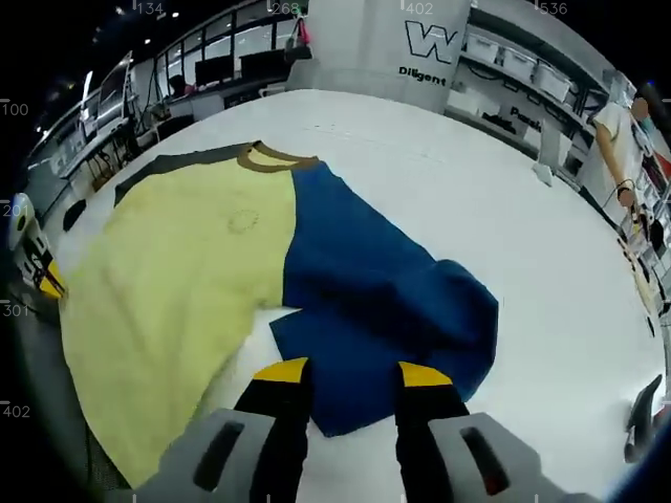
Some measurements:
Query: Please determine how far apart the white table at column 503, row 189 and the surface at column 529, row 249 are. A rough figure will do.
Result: I get 167mm.
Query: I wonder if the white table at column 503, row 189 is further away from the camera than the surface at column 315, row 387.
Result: yes
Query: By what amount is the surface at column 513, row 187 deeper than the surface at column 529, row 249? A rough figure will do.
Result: It's 122mm farther away.
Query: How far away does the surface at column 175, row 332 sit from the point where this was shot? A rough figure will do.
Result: That's 120mm.
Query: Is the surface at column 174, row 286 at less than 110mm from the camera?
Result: no
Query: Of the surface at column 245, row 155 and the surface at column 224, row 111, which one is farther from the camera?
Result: Farther: the surface at column 224, row 111
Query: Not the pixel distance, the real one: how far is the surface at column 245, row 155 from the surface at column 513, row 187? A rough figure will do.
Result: roughly 503mm
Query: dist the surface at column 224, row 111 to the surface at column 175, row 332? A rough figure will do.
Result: Looks like 778mm.
